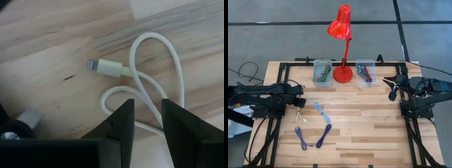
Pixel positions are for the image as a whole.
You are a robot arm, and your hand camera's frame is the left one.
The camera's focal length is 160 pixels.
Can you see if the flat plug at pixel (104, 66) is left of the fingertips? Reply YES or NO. YES
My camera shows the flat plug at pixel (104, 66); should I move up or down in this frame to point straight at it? Up
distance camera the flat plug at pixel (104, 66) ~10.7 centimeters
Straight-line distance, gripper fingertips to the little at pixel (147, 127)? ~2.5 centimeters
